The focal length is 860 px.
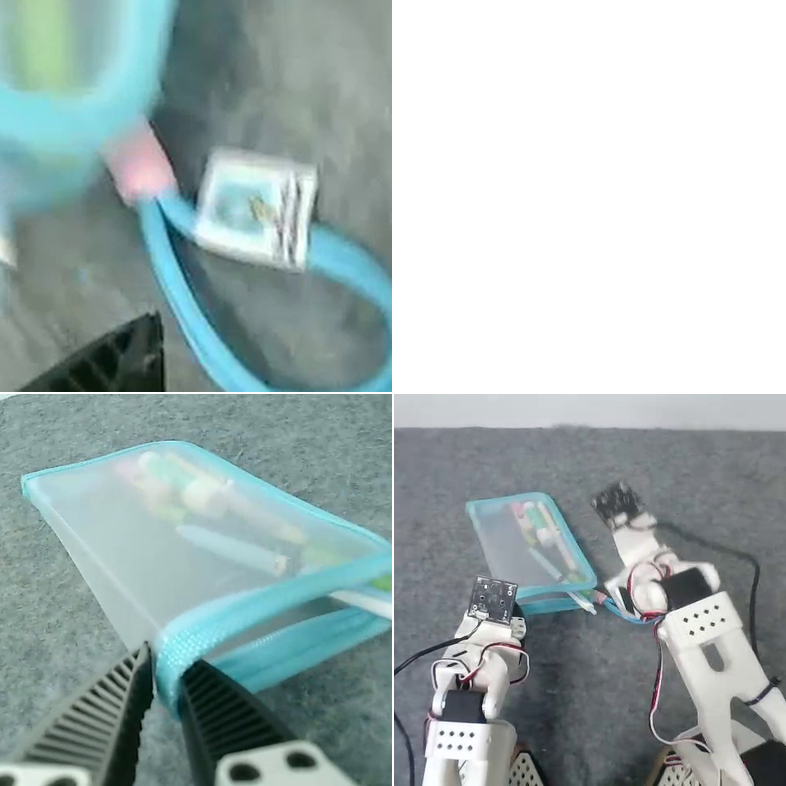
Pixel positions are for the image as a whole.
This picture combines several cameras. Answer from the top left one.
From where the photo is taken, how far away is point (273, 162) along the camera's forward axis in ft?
0.770

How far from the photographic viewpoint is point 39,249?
0.755 feet

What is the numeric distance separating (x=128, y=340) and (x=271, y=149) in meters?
0.118

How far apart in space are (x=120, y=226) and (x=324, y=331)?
6.2 centimetres

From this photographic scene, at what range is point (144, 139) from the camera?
22.7 cm

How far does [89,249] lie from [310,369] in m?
0.067

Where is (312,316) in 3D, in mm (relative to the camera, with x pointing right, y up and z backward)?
(31, -32, -231)

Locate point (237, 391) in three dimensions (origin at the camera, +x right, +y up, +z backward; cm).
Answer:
(1.1, -5.1, -22.5)

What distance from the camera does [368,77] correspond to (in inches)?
9.39

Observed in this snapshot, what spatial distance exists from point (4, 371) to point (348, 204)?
101mm

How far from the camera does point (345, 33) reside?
9.44 inches

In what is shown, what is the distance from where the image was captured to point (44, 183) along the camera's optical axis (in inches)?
8.70

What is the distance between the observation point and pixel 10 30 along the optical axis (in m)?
0.231

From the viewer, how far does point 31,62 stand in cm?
22.9
